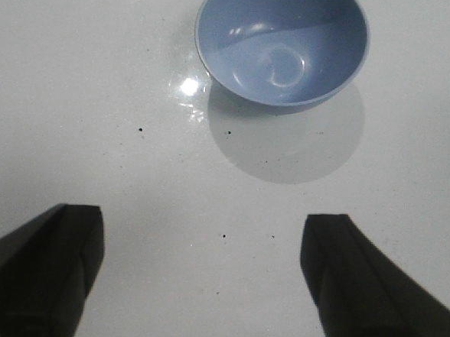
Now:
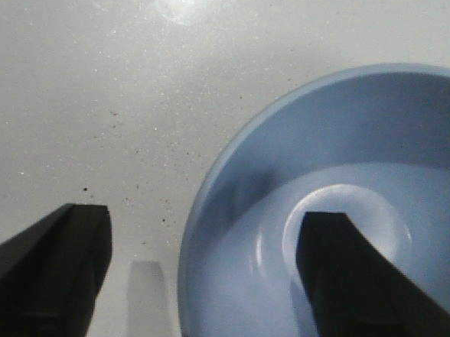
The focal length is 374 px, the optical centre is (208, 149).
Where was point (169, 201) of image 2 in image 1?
[187, 52]
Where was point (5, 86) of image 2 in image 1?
[108, 7]
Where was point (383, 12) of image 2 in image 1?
out of view
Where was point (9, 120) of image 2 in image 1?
[109, 21]
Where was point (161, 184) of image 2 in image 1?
[183, 45]
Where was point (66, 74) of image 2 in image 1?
[138, 2]
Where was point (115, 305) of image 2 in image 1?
[158, 99]
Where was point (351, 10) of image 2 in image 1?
out of view
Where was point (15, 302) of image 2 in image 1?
on the gripper
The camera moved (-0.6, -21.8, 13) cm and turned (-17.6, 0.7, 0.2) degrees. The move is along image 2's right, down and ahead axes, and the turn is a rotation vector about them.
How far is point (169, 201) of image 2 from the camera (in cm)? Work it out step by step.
Match in image 1: (187, 52)
Lens distortion: small
Without the rotation = (187, 52) rotated by (17.6, -0.7, -0.2) degrees = (178, -86)
Disparity in y = -86 - 201 = -287 px
Pixels from centre = -86 - 149 = -235 px
Depth = (focal length * move down - pixels from centre * move ahead) / disparity = (374 * (-21.8) - (-235) * 13) / (-287) = (-8153.2 - (-3055)) / (-287) = -5098.2 / (-287) = 17.8 cm
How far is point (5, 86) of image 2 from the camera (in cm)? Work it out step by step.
Match in image 1: (108, 7)
Lens distortion: small
Without the rotation = (108, 7) rotated by (17.6, -0.7, -0.2) degrees = (82, -148)
Disparity in y = -148 - 86 = -234 px
Pixels from centre = -148 - 149 = -297 px
Depth = (focal length * move down - pixels from centre * move ahead) / disparity = (374 * (-21.8) - (-297) * 13) / (-234) = (-8153.2 - (-3861)) / (-234) = -4292.2 / (-234) = 18.3 cm
